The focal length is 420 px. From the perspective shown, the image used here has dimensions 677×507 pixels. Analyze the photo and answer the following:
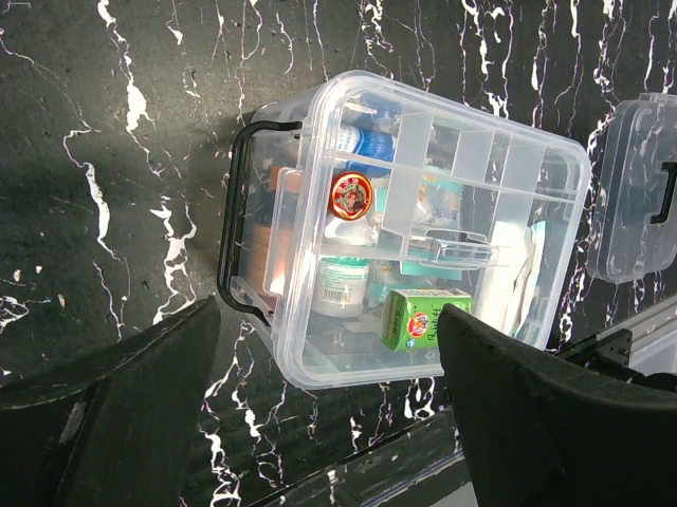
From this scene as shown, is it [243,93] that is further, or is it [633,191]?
[633,191]

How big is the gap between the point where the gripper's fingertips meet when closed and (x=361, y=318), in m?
0.10

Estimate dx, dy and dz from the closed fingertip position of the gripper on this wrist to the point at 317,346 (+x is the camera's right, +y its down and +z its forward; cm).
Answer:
(-0.5, 3.0, 7.5)

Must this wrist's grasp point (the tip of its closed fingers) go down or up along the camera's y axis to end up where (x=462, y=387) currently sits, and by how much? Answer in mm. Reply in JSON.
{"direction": "down", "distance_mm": 18}

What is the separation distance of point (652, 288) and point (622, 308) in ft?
0.24

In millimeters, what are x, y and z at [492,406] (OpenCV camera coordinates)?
(38, 35, 96)

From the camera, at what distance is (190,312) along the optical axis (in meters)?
0.13

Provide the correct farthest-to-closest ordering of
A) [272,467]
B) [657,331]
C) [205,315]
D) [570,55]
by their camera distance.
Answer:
1. [657,331]
2. [570,55]
3. [272,467]
4. [205,315]

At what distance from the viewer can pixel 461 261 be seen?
0.808 ft

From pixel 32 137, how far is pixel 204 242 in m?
0.12

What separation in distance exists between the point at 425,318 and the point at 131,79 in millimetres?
232

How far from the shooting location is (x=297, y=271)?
7.85 inches

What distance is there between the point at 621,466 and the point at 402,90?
0.18m

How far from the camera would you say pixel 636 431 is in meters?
0.05

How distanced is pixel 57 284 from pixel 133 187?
0.08 m

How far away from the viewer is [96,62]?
24.6 cm

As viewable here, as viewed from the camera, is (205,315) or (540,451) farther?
(205,315)

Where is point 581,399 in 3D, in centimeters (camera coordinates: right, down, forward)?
(3.8, 2.2, 6.3)

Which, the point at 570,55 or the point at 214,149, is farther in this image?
the point at 570,55

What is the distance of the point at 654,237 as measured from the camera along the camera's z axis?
57.7 cm

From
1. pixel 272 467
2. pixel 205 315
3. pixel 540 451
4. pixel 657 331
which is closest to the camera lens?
pixel 540 451

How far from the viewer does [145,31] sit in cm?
25.4

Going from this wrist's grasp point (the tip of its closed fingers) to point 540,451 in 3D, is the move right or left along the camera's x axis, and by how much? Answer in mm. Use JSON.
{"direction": "right", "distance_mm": 40}

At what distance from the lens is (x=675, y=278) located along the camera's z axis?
0.64 meters

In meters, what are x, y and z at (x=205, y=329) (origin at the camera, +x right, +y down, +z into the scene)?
(-0.040, 0.023, 0.133)

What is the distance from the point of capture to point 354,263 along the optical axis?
239 mm

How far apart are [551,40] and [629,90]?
152mm
